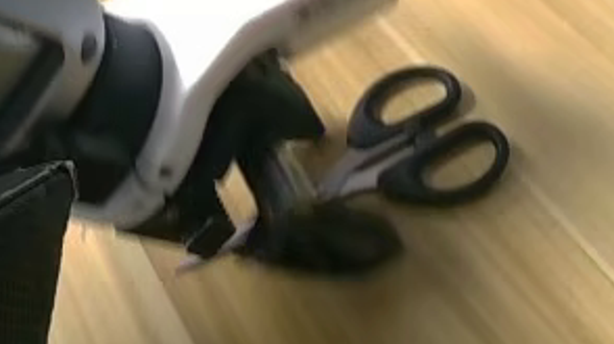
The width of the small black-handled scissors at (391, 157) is 6.2 centimetres.
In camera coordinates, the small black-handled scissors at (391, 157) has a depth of 32.5 centimetres.
